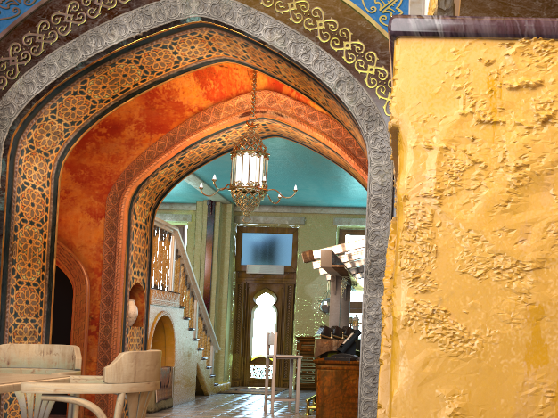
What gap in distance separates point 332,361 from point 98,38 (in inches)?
155

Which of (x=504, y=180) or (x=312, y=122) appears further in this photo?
(x=312, y=122)

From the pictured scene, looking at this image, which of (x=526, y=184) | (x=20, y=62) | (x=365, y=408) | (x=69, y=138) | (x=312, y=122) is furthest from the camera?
(x=312, y=122)

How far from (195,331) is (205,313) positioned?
1.89 ft

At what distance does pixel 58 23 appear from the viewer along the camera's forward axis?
8.35 metres

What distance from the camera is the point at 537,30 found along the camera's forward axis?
1655 millimetres

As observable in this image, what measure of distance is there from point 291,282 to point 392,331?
17.2m

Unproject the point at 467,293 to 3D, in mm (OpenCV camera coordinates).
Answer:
(407, 179, 1597)

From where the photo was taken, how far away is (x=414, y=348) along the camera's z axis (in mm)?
1596

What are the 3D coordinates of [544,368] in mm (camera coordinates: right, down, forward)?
(570, 338, 1542)

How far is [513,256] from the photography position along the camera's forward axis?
62.6 inches

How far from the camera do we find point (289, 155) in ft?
45.1

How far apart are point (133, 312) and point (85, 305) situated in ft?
2.33

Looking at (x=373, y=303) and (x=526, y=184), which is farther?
(x=373, y=303)

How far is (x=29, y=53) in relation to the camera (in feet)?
27.4

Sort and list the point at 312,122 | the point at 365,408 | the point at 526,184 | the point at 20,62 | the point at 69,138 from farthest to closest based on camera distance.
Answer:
the point at 312,122
the point at 69,138
the point at 20,62
the point at 365,408
the point at 526,184

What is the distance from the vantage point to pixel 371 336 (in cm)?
719

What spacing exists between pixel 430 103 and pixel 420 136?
0.08 meters

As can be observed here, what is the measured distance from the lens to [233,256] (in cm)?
1904

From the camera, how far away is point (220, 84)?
11.2 metres

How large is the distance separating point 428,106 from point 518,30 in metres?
0.25

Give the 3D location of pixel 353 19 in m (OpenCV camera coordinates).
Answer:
(0.72, -1.87, 7.87)

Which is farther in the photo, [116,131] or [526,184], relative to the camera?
[116,131]
